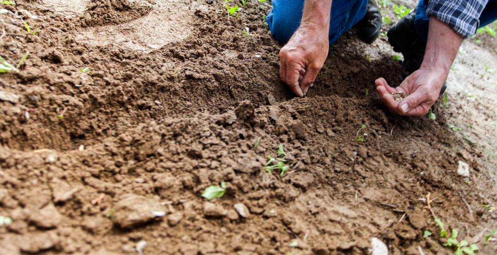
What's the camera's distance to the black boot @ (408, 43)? 33.0 inches, roughly.
